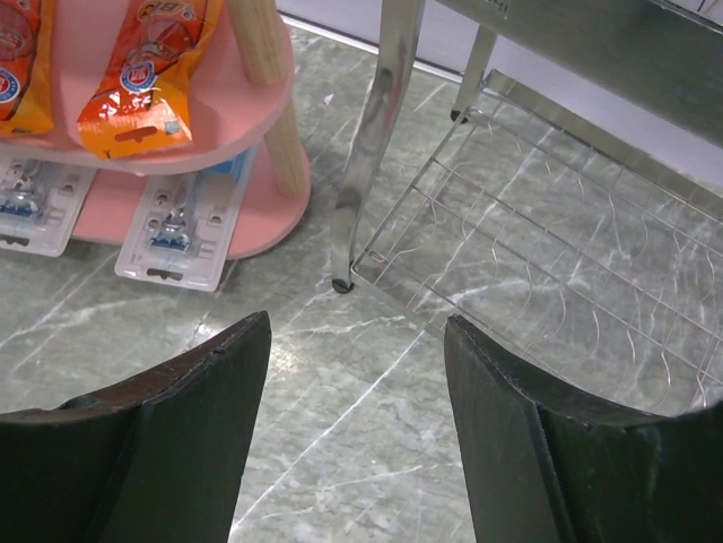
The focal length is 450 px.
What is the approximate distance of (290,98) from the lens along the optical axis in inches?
13.58

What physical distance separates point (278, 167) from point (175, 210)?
117 millimetres

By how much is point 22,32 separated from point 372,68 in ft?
1.244

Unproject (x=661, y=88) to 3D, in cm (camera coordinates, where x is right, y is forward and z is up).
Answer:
(9.0, 13.5, 5.5)

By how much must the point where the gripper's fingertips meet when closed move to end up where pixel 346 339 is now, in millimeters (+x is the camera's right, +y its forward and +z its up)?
(-19, 304, -54)

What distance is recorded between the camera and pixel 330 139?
1.757 ft

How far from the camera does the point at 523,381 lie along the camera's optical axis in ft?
0.286

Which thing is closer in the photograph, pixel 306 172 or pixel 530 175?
pixel 306 172

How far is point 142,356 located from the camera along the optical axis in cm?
43.7

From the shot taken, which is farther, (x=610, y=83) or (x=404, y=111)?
(x=404, y=111)

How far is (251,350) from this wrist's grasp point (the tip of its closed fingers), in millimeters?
37

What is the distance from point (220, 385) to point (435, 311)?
381 mm

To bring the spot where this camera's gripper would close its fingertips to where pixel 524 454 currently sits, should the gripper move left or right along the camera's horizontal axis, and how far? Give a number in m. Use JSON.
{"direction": "right", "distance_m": 0.030}

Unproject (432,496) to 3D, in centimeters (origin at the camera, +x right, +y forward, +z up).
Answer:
(5.8, 40.7, -20.9)

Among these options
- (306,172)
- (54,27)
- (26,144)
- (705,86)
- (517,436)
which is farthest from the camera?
(306,172)

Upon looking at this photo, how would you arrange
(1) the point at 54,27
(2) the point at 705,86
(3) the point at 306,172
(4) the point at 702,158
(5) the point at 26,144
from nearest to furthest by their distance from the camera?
1. (2) the point at 705,86
2. (5) the point at 26,144
3. (1) the point at 54,27
4. (3) the point at 306,172
5. (4) the point at 702,158

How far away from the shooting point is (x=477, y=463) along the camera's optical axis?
102 mm

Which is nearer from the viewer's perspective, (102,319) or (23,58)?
(23,58)

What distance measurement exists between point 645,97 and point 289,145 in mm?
304

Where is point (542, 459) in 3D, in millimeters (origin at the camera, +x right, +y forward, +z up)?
(24, 62, -27)

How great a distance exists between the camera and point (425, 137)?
543 millimetres

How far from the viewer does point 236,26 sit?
0.901ft

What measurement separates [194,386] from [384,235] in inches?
16.34

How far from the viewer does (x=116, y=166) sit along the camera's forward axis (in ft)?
0.983

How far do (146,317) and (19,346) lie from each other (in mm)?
123

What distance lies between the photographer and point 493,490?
0.290 ft

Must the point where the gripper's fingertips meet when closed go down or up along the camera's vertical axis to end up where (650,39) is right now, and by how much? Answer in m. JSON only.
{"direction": "up", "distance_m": 0.085}
